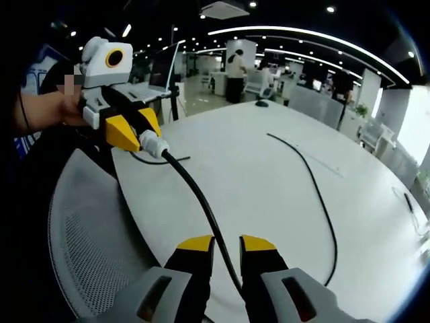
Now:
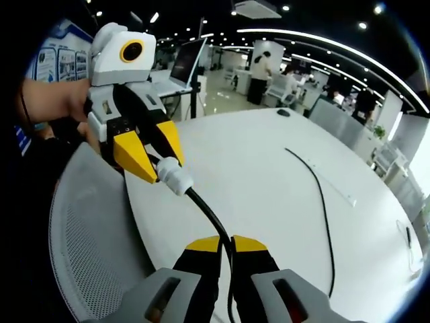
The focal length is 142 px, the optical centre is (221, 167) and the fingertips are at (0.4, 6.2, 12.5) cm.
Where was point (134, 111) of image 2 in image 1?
[119, 103]
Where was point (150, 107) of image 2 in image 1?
[132, 100]
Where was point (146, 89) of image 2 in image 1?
[128, 88]
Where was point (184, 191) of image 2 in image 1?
[161, 152]
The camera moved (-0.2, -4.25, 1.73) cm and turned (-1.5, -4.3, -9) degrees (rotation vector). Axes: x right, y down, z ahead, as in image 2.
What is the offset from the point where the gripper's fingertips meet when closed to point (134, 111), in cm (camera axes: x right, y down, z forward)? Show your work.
Same point in image 1: (119, 103)
Lens distortion: too large to triangulate
Estimated depth ≈ 13.0 cm
Right of the camera ≈ -9.9 cm
Down from the camera ≈ -6.4 cm
From the fingertips = (right, down, depth) − fingertips = (-9.9, -6.4, 13.0) − (0.4, 6.2, 12.5) = (-10.3, -12.6, 0.5) cm
Between the fingers? no
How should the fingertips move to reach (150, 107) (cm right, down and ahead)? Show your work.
Same point in image 1: (132, 100)
Lens distortion: too large to triangulate
Estimated depth ≈ 13.2 cm
Right of the camera ≈ -7.7 cm
Down from the camera ≈ -6.6 cm
From the fingertips = (right, down, depth) − fingertips = (-7.7, -6.6, 13.2) − (0.4, 6.2, 12.5) = (-8.1, -12.8, 0.7) cm
Between the fingers? no
